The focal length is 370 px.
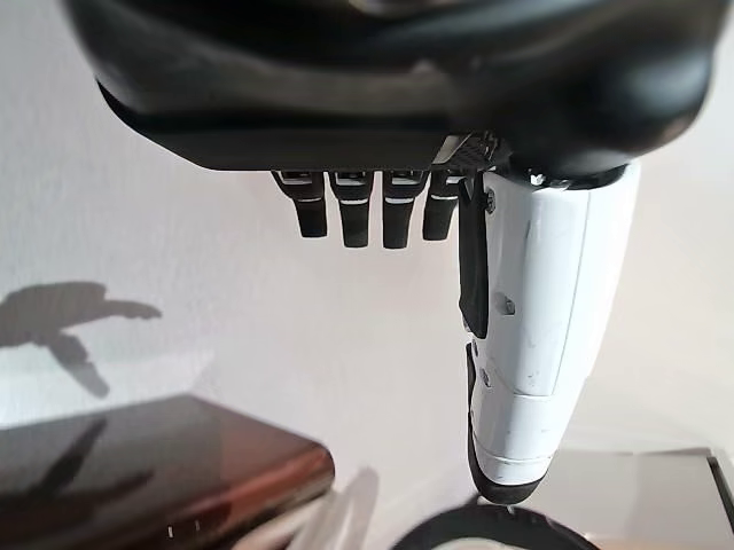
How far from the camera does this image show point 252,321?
728mm

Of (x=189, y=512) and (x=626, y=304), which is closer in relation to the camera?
(x=189, y=512)

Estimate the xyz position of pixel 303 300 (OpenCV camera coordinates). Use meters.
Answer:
(-0.167, 0.070, 0.833)

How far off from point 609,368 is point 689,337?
0.900 ft

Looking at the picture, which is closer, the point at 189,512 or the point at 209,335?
the point at 189,512

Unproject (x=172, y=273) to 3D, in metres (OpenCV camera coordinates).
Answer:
(-0.348, 0.006, 0.629)

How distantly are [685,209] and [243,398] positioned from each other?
136.6cm

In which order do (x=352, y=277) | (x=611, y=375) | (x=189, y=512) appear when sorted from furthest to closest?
(x=611, y=375) → (x=352, y=277) → (x=189, y=512)

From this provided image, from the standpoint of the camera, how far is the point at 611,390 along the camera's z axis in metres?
1.410

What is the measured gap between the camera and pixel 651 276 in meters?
1.251

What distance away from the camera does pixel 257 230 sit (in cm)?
77.1

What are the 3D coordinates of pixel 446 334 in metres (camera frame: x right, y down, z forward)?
(0.240, 0.223, 1.281)

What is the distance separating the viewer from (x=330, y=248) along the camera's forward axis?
36.37 inches

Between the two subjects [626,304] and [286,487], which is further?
[626,304]

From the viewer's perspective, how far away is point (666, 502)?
3.640 ft

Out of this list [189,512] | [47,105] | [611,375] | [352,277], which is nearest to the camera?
[189,512]

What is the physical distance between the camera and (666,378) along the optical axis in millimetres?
1334

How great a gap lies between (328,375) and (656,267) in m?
1.144

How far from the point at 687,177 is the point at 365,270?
3.362 feet

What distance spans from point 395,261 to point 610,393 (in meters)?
1.020

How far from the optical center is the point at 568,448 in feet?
5.010

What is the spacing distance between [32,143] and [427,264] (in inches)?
39.42

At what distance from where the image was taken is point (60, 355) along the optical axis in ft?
1.638
